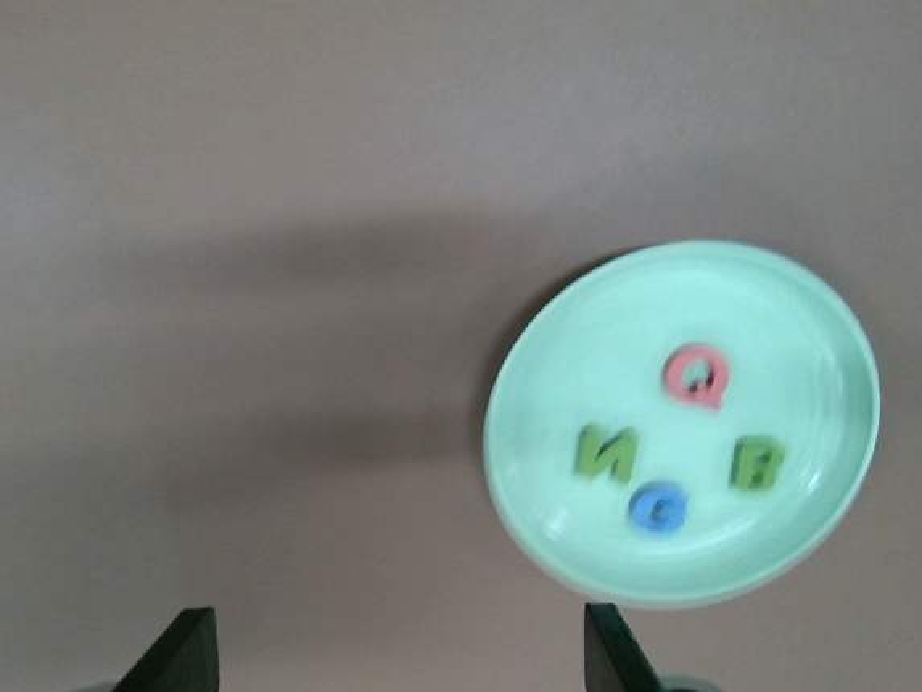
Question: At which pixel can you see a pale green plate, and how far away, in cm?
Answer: (792, 346), 33 cm

